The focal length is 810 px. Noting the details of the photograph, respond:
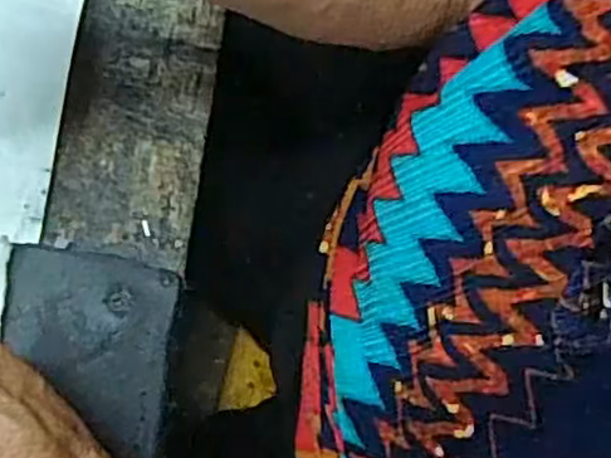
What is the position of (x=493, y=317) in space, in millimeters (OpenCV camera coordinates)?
(56, 28, 256)

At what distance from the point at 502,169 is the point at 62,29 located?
162 millimetres

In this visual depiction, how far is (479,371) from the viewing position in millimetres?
262

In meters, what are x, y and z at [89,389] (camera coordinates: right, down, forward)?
(-0.068, 0.051, 0.248)

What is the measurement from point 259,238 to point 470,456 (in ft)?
0.573

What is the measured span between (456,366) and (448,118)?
78 mm

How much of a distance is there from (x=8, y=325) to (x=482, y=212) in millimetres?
152

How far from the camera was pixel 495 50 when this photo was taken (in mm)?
253

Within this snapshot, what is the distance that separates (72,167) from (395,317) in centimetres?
12.7

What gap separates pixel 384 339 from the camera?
0.301 metres

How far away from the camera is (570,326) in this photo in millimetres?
235

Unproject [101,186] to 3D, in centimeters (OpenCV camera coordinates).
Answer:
(-7.4, -1.5, 28.7)

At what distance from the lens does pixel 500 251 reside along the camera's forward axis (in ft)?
0.824

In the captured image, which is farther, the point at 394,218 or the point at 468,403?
the point at 394,218

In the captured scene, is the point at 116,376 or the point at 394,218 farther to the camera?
the point at 394,218

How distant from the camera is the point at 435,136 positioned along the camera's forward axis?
0.275 m

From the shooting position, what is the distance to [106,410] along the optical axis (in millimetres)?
246

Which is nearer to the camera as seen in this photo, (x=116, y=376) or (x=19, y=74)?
(x=116, y=376)

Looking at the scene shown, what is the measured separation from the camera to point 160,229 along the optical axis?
0.286 m

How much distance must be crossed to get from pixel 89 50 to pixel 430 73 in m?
0.126

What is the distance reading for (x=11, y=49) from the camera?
0.288 m
